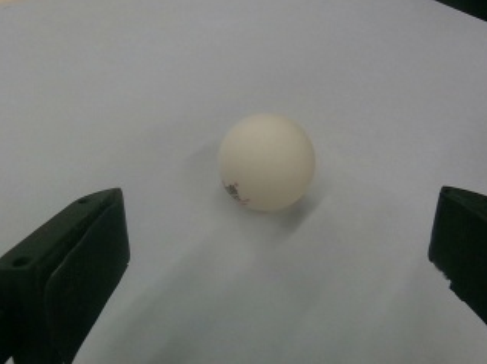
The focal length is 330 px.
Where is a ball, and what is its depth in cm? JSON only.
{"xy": [267, 162], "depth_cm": 12.2}
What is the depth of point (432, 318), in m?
0.13
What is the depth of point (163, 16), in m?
0.24
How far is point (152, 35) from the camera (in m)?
0.22
